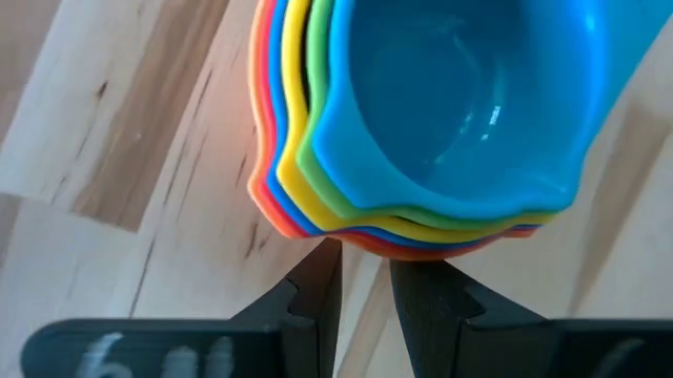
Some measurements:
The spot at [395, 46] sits 8.1 centimeters from the camera.
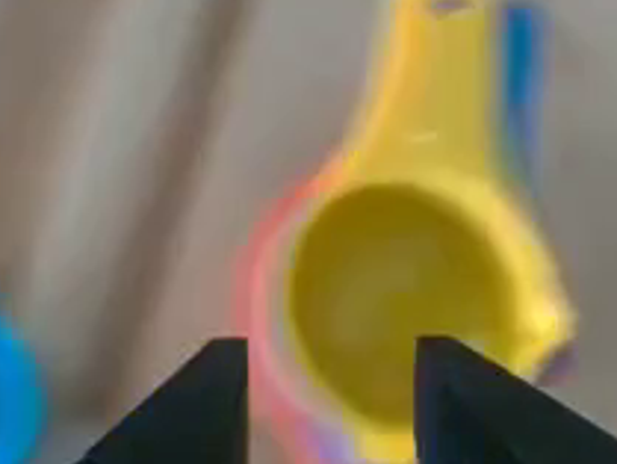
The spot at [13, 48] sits 31.9 centimeters from the camera.
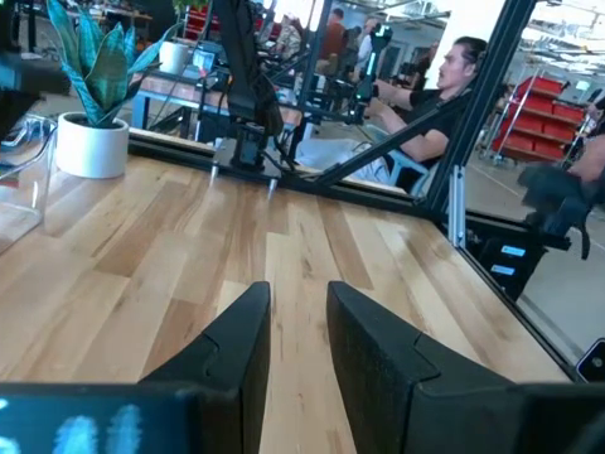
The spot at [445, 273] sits 59.4 centimeters from the camera.
